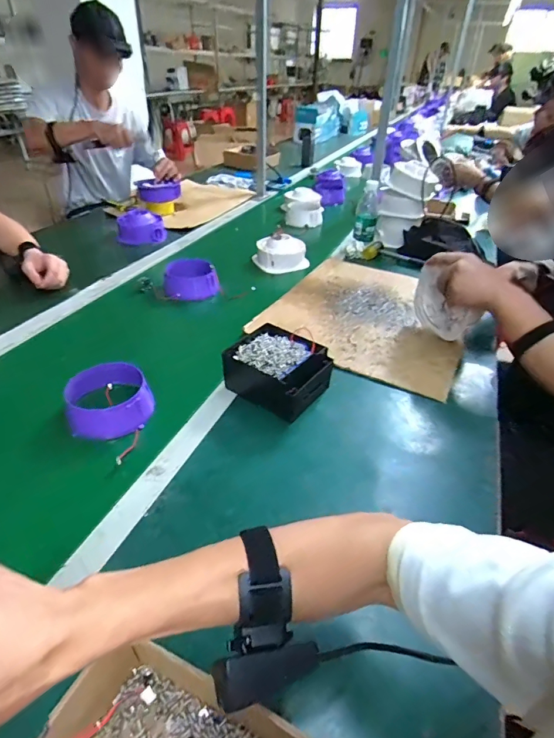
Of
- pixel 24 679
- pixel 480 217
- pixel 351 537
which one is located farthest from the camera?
pixel 480 217

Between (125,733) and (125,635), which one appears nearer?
(125,635)

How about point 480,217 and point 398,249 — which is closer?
point 398,249

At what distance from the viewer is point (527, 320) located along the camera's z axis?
0.646 metres

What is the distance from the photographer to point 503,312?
0.687m

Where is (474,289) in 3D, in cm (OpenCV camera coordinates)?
(33.9, -13.7, 70.8)

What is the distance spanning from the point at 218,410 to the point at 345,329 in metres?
0.344

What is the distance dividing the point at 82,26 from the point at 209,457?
1.674 metres

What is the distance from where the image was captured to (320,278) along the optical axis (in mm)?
1030

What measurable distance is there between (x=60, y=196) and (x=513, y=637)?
1.914 meters

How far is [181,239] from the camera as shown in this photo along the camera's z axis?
124.2 centimetres

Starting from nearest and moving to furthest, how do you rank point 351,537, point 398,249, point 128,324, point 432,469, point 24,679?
point 24,679, point 351,537, point 432,469, point 128,324, point 398,249

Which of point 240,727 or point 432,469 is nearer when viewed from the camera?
point 240,727

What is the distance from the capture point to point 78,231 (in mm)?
1277

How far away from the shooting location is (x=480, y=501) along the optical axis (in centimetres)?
53.6

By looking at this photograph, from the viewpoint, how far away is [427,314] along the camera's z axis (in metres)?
0.847

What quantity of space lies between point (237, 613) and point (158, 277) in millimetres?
836

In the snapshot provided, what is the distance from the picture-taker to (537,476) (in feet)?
3.011

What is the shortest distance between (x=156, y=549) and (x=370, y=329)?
1.888 ft

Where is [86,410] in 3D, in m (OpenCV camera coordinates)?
(-0.266, 0.058, 0.575)

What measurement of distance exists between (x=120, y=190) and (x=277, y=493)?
1.621 meters

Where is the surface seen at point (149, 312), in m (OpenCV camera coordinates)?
(-0.311, -0.137, 1.006)

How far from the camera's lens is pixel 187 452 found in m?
0.569
